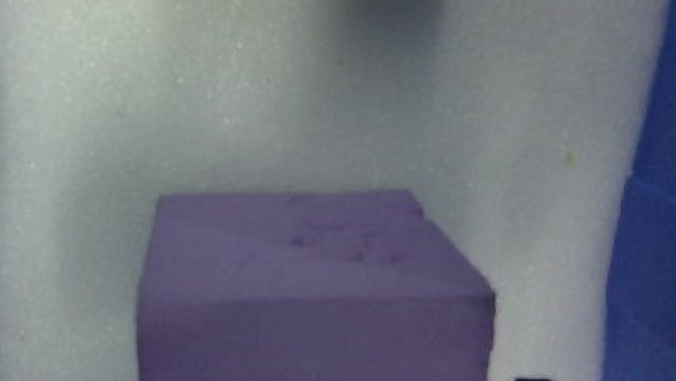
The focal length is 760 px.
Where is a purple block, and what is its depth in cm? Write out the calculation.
Location: (311, 357)
Opposite edges: (139, 358), (489, 358)
Span in pixels = 489 - 139 = 350 px
True span ≈ 5.7 cm
Distance from the camera = focal length · true span / span in pixels = 760 · 5.7 / 350 = 12.4 cm
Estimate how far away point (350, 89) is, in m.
0.170
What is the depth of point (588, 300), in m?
0.183
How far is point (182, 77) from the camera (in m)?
0.168
